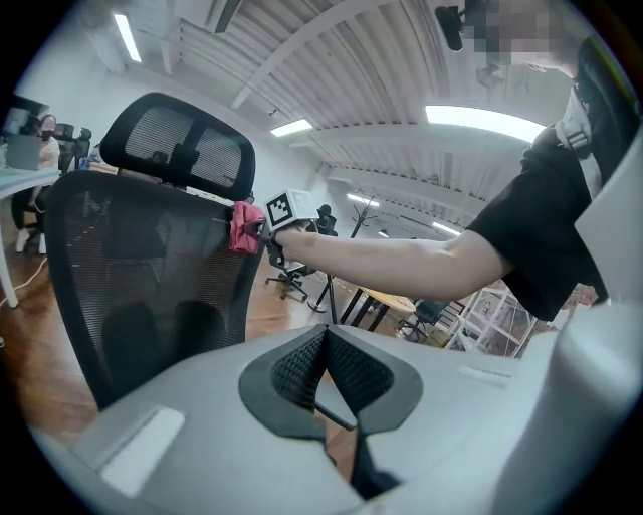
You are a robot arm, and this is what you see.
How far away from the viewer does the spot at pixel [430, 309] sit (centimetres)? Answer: Looks like 251.5 cm.
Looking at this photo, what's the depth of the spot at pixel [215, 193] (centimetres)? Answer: 30.4 cm.
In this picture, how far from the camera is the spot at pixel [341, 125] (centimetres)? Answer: Close to 234.9 cm.
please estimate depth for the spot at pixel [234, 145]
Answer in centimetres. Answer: 27.2 cm, roughly.
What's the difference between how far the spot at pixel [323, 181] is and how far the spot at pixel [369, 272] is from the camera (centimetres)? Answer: The spot at pixel [323, 181] is 413.3 cm farther back.
